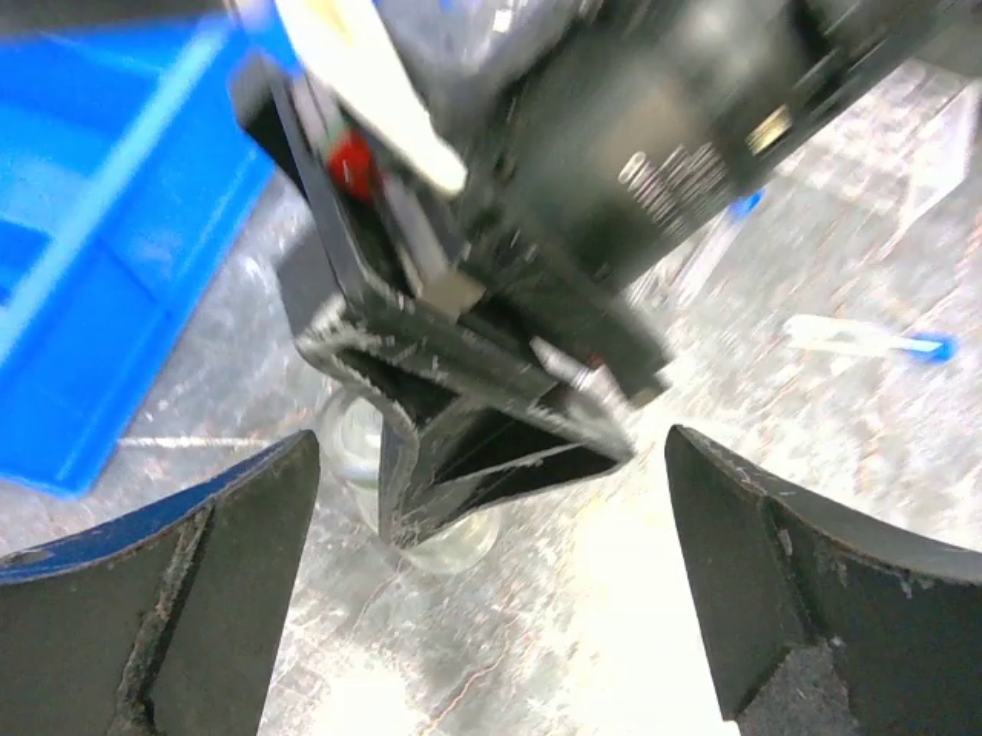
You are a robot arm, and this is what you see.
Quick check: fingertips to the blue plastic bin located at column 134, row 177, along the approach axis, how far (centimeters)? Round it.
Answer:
10 centimeters.
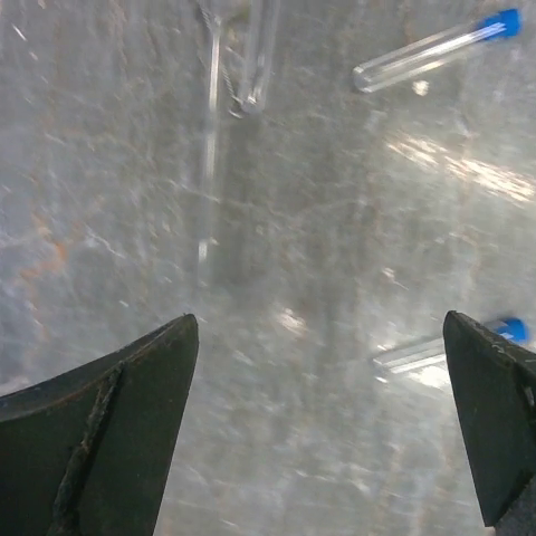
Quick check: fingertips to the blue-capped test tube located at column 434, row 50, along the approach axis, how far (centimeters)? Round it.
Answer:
15 centimeters.
